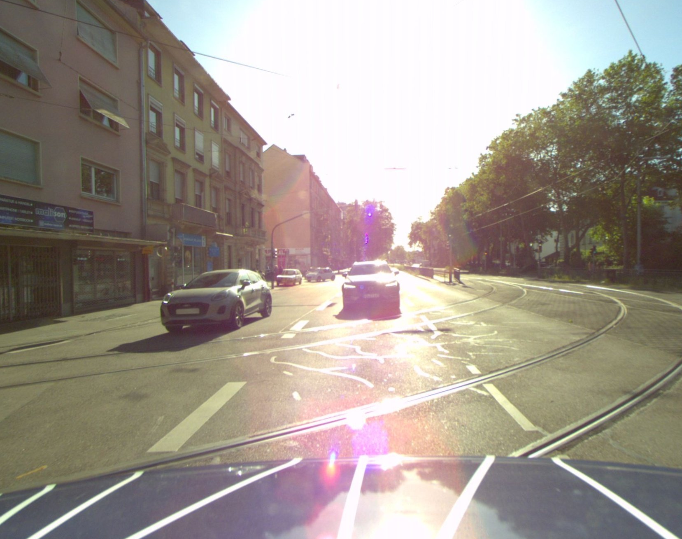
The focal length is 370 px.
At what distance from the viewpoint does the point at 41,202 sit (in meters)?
13.6

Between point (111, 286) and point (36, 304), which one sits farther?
point (111, 286)

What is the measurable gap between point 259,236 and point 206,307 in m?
25.2

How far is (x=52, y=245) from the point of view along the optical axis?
13952mm

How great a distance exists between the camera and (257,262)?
3565 centimetres

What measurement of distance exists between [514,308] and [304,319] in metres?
6.70

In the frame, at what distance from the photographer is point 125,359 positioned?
728 centimetres

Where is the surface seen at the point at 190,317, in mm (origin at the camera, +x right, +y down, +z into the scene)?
(-3409, 1094, 8833)

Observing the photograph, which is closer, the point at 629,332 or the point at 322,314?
the point at 629,332

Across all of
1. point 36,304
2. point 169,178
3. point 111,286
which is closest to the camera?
point 36,304

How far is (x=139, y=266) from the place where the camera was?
1869cm

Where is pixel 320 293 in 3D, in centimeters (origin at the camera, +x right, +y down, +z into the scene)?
(-120, 147, 2352)

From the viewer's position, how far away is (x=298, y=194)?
2556 inches

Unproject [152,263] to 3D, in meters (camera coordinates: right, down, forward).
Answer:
(-9.49, -0.29, 19.71)

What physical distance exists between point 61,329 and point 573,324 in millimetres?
14464

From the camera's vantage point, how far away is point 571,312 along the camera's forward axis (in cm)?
1046

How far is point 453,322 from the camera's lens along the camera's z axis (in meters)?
9.49

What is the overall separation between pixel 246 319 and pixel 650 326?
9643 mm

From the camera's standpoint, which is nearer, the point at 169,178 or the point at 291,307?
the point at 291,307

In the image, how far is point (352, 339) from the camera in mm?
8205

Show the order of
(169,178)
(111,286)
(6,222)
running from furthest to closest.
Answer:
(169,178) → (111,286) → (6,222)

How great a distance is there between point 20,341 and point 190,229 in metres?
14.0

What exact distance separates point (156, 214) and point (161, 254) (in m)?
2.15
